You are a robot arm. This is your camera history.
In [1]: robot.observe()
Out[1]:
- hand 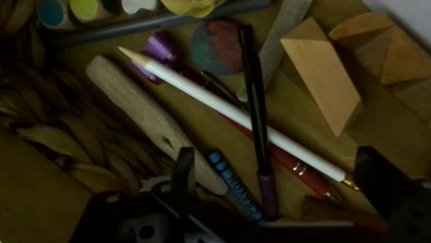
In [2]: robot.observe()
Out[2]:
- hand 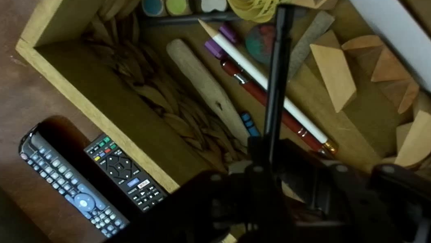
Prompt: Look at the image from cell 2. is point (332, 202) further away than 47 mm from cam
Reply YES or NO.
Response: YES

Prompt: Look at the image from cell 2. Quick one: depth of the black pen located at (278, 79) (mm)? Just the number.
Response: 141

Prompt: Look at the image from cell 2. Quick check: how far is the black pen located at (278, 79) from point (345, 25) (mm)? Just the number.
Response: 141

